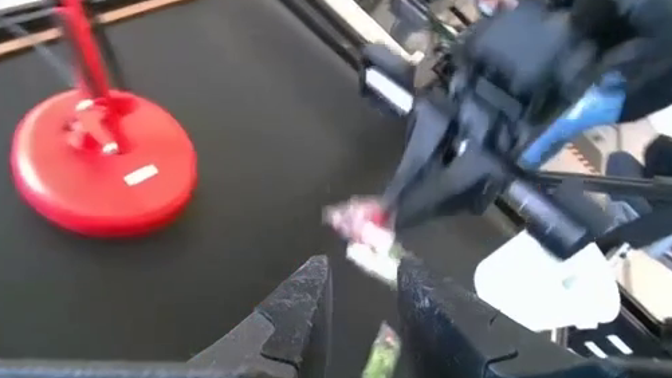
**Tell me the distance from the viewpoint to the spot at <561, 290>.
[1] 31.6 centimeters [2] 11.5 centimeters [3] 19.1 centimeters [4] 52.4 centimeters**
4

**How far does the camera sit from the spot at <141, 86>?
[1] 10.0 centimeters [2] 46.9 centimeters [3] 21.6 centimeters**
2

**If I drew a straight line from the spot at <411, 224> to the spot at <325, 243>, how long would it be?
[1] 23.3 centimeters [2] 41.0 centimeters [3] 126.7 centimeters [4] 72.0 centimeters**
1

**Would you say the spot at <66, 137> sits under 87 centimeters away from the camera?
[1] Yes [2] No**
1

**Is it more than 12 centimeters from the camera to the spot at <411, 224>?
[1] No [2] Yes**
2

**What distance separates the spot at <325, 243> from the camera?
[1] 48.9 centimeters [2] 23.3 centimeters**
1

